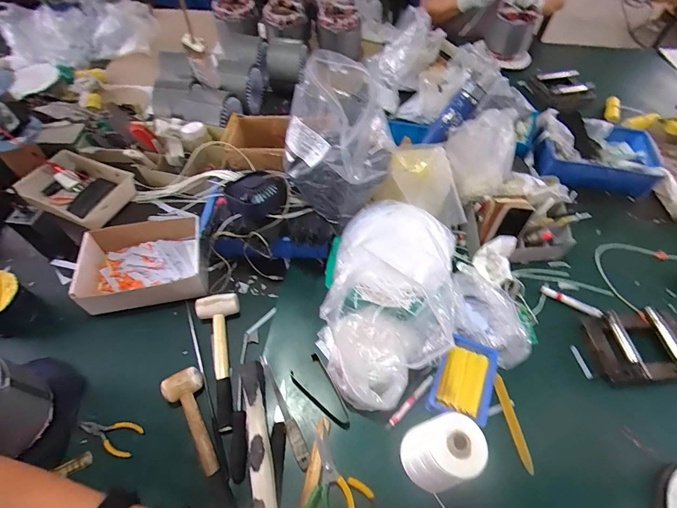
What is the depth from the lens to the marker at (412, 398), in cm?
65.5
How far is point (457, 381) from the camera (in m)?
0.639
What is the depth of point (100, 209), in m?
0.885
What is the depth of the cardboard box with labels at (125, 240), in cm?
79.1
